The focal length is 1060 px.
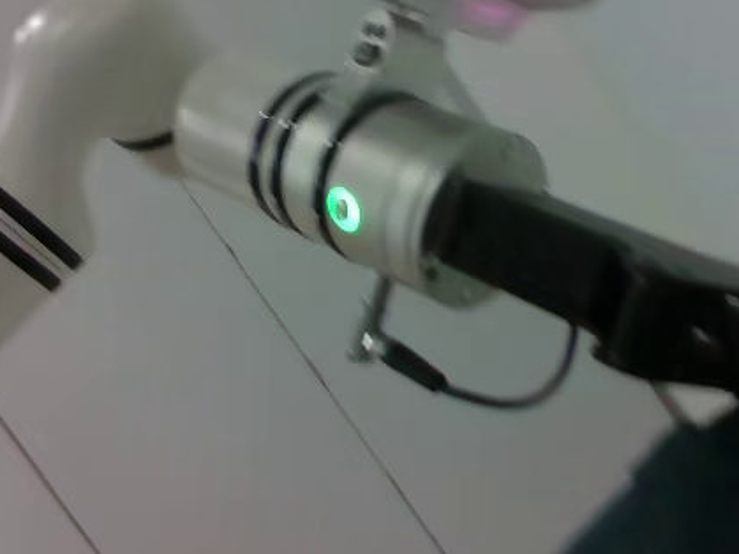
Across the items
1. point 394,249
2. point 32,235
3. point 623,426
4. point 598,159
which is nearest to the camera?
point 394,249

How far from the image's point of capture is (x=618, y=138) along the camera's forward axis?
3.245ft

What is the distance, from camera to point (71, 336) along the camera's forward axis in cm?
147.0

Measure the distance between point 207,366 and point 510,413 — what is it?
16.10 inches

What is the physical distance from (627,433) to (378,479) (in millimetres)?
334

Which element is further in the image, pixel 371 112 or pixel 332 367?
pixel 332 367

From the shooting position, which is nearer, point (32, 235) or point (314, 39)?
point (32, 235)

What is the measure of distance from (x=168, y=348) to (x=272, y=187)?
3.638 feet

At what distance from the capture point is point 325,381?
1439 millimetres

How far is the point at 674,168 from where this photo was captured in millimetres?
917

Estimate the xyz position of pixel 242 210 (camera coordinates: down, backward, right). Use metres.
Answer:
(-0.089, -1.440, -0.169)

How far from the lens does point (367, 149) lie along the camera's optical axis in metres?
0.347

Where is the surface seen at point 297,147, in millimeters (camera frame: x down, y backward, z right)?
(-45, -369, -25)

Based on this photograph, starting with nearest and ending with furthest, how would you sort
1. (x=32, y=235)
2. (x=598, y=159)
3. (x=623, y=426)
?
(x=32, y=235) → (x=598, y=159) → (x=623, y=426)

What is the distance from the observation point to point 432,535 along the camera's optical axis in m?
1.437

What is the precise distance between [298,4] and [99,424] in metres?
0.617

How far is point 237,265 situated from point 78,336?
230mm

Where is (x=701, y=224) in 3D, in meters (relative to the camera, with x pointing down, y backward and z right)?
(-0.047, -0.944, 0.299)

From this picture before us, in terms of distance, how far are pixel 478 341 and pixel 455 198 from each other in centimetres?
109.8

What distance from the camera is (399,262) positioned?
1.112 ft

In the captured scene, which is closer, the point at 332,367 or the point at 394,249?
the point at 394,249

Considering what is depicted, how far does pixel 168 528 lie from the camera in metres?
1.468

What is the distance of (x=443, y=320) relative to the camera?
4.646 ft
